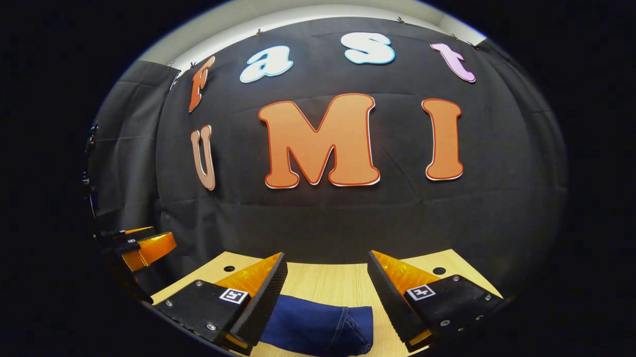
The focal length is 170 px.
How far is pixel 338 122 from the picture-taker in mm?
455

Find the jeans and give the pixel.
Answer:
(322, 327)

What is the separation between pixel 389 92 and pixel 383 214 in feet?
1.395

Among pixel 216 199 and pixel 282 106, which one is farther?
pixel 216 199

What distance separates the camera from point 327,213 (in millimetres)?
521

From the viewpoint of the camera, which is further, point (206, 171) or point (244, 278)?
point (206, 171)

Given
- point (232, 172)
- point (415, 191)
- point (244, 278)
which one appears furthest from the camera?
point (232, 172)

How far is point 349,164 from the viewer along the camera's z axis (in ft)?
1.543

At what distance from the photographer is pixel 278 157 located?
1.698 ft

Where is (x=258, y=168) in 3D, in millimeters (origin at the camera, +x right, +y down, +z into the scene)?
(-203, -42, 551)

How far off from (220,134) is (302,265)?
0.686 m

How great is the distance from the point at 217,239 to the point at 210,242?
0.079m

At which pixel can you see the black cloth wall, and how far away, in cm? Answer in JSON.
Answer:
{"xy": [322, 219], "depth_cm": 53.1}

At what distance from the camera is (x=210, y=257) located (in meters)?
0.719

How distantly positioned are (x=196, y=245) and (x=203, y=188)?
45.4 cm

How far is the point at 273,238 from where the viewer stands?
1.966 feet

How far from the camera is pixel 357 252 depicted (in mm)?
527

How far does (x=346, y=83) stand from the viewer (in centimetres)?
43.7

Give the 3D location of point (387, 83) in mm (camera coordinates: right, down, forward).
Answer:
(207, -337, 409)
